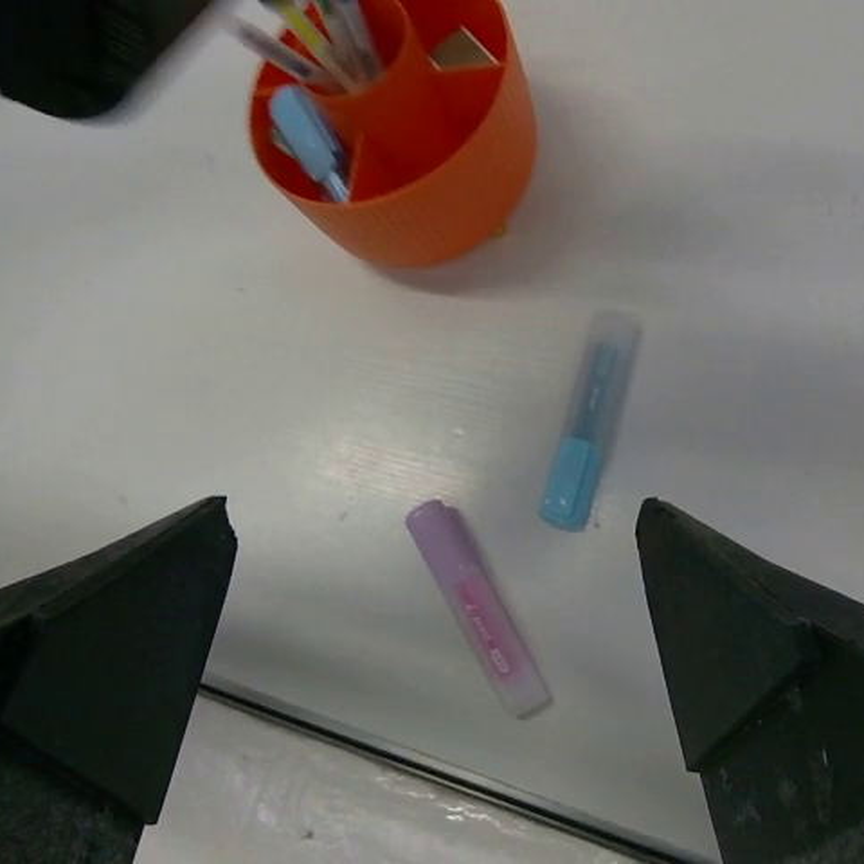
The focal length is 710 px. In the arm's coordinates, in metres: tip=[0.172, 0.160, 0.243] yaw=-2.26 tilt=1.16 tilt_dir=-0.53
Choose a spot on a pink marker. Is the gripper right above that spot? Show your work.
Pink marker: pixel (438, 531)
Where the gripper would land: (605, 577)
Gap right in the image ≈ -0.088 m
Gap up in the image ≈ 0.025 m
Image right, in the arm's axes = (cos(yaw), sin(yaw)) = (cos(-2.26), sin(-2.26)) = (-0.636, -0.772)
Image up, in the arm's axes = (-sin(yaw), cos(yaw)) = (0.772, -0.636)
Move = gap right * image right + gap up * image up = -0.088 * (-0.636, -0.772) + 0.025 * (0.772, -0.636) = (0.075, 0.052) m
Goal = tip + move = (0.172, 0.160) + (0.075, 0.052) = (0.247, 0.212) m
Length of the move = sqrt(0.075^2 + 0.052^2) = 0.091 m
Lined up (within 0.02 m)? 0.091 >= 0.02, so no
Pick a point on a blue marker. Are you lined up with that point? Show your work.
Blue marker: pixel (602, 382)
Where the gripper would land: (605, 577)
Gap right in the image ≈ 0.005 m
Gap up in the image ≈ 0.100 m
Image right, in the arm's axes = (cos(yaw), sin(yaw)) = (cos(-2.26), sin(-2.26)) = (-0.636, -0.772)
Image up, in the arm's axes = (-sin(yaw), cos(yaw)) = (0.772, -0.636)
Move = gap right * image right + gap up * image up = 0.005 * (-0.636, -0.772) + 0.100 * (0.772, -0.636) = (0.074, -0.067) m
Goal = tip + move = (0.172, 0.160) + (0.074, -0.067) = (0.246, 0.093) m
Length of the move = sqrt(0.074^2 + (-0.067)^2) = 0.100 m
Lined up (within 0.02 m)? 0.100 >= 0.02, so no
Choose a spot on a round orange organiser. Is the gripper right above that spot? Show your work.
Round orange organiser: pixel (438, 139)
Where the gripper would land: (605, 577)
Gap right in the image ≈ -0.066 m
Gap up in the image ≈ 0.223 m
Image right, in the arm's axes = (cos(yaw), sin(yaw)) = (cos(-2.26), sin(-2.26)) = (-0.636, -0.772)
Image up, in the arm's axes = (-sin(yaw), cos(yaw)) = (0.772, -0.636)
Move = gap right * image right + gap up * image up = -0.066 * (-0.636, -0.772) + 0.223 * (0.772, -0.636) = (0.214, -0.091) m
Goal = tip + move = (0.172, 0.160) + (0.214, -0.091) = (0.386, 0.069) m
Length of the move = sqrt(0.214^2 + (-0.091)^2) = 0.233 m
Lined up (within 0.02 m)? 0.233 >= 0.02, so no
